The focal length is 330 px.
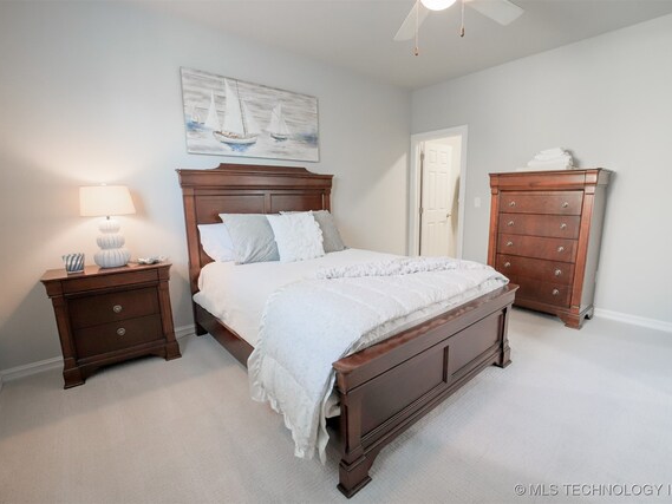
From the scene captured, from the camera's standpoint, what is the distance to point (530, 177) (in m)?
2.96

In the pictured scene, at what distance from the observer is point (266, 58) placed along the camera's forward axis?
3.12 meters

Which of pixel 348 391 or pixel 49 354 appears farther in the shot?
pixel 49 354

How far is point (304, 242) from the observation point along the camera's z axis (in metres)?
2.79

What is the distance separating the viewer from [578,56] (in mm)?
2959

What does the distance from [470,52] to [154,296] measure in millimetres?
3583

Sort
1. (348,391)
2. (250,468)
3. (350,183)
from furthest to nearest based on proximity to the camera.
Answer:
(350,183), (250,468), (348,391)

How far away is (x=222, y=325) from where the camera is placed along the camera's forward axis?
2419 mm

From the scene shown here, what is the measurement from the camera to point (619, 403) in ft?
6.04

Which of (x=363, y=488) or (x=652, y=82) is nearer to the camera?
(x=363, y=488)

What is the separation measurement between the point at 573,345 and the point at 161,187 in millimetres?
3573

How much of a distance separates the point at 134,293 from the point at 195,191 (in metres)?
0.94

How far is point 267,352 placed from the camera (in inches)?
66.2

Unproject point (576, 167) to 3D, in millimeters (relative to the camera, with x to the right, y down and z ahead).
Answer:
(2337, -822, 3067)

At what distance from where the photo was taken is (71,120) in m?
2.39

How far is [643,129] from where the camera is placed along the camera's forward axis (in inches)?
106

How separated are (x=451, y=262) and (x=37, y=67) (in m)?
3.04

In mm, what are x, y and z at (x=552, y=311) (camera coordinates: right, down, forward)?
(2031, 554, 2982)

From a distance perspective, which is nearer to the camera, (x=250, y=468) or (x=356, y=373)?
(x=356, y=373)

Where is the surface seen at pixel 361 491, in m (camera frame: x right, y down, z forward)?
(0.11, 1.01, 1.38)

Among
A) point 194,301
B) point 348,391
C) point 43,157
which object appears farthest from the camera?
point 194,301

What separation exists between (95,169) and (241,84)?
4.51 feet

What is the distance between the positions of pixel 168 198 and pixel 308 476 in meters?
2.33
